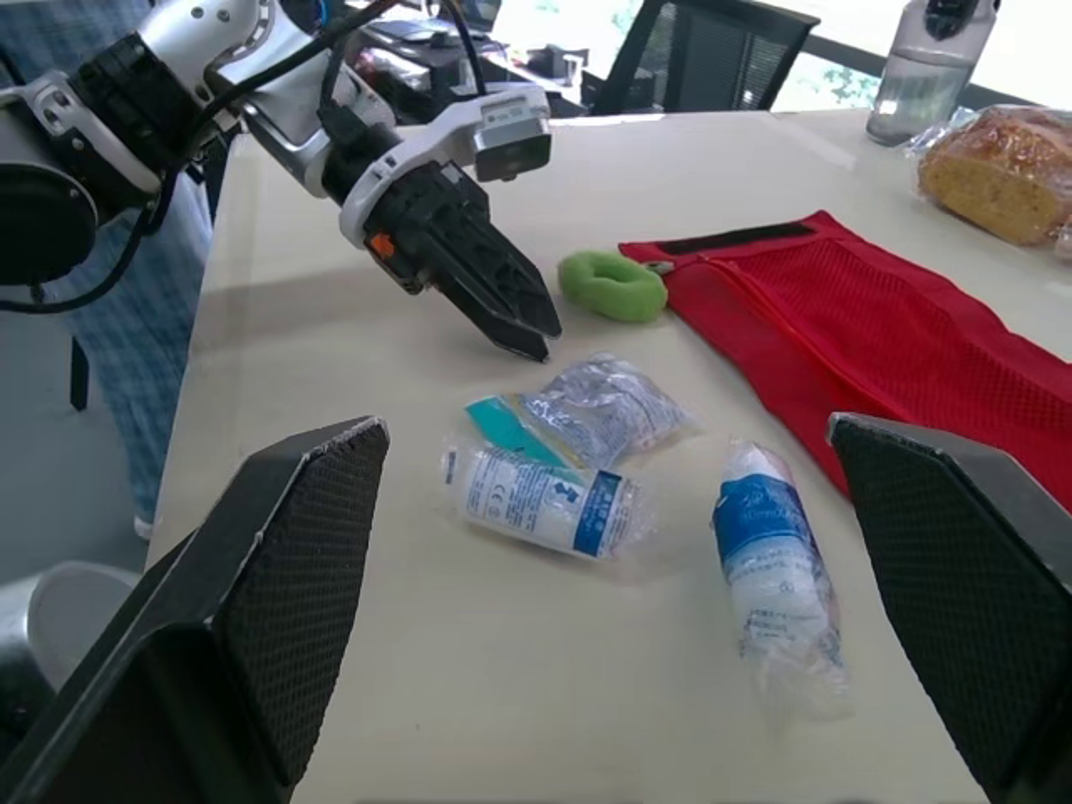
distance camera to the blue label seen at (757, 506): 25 cm
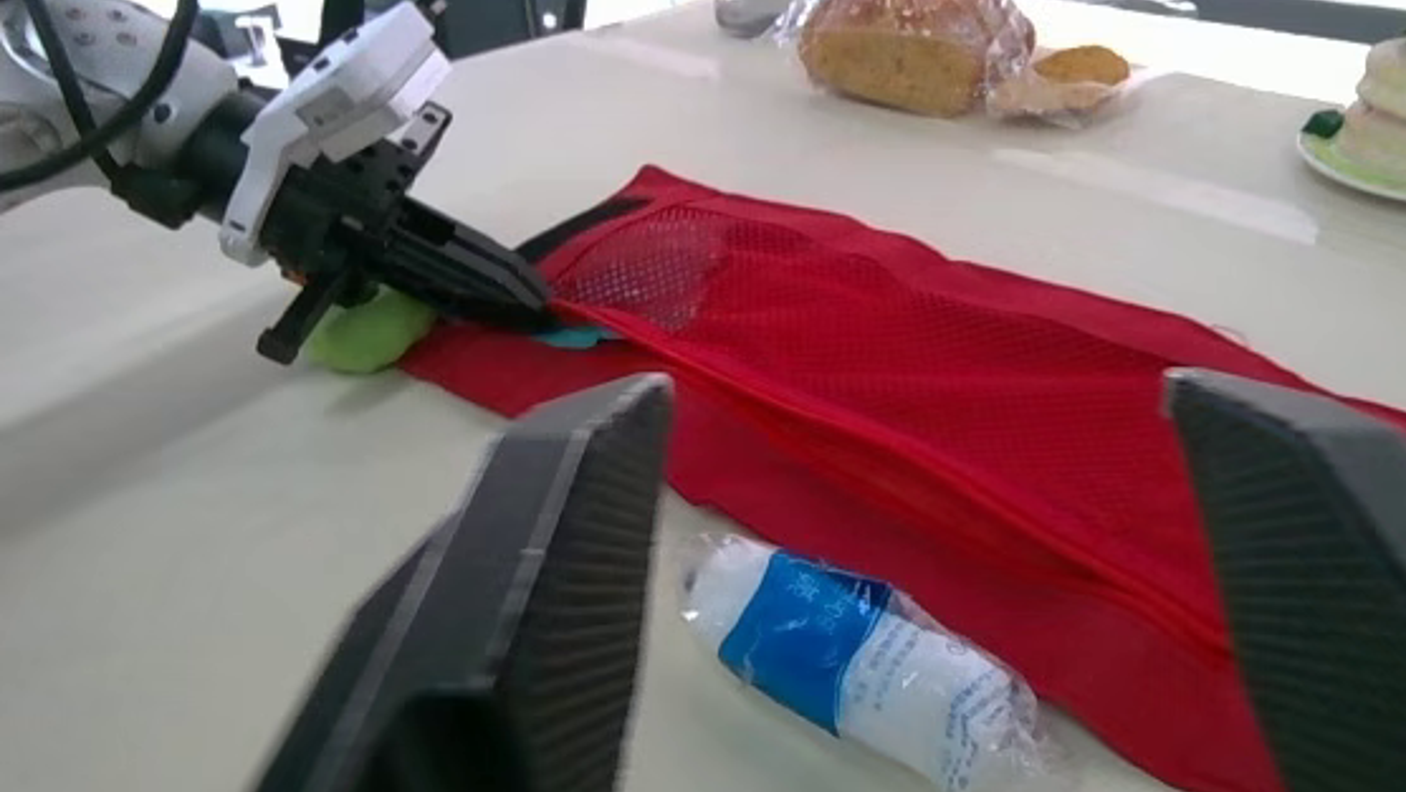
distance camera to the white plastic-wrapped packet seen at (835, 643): 24 cm
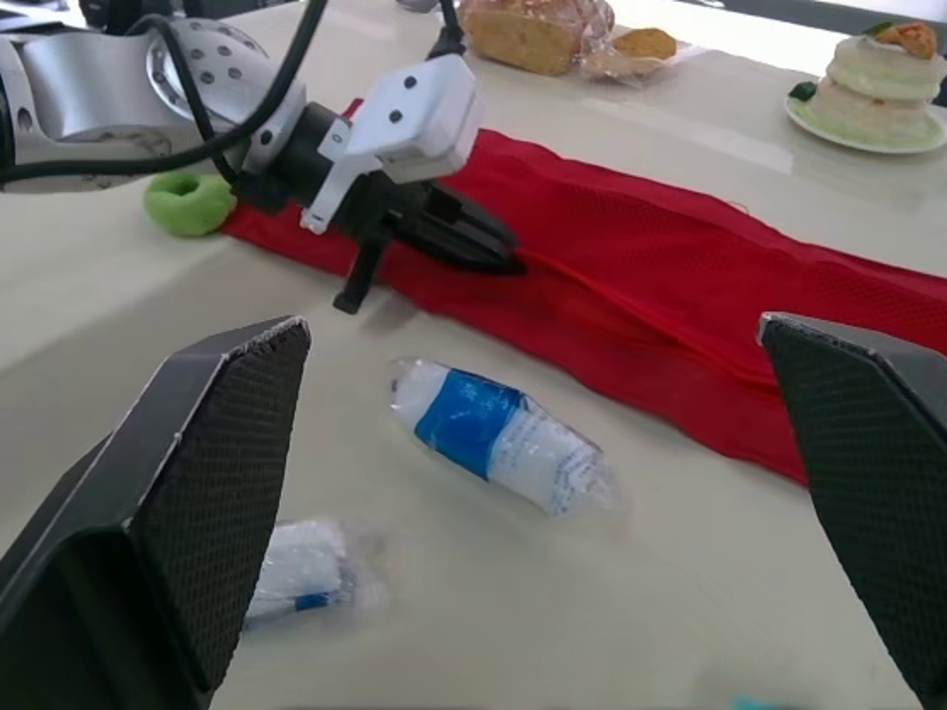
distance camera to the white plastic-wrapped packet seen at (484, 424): 26 cm
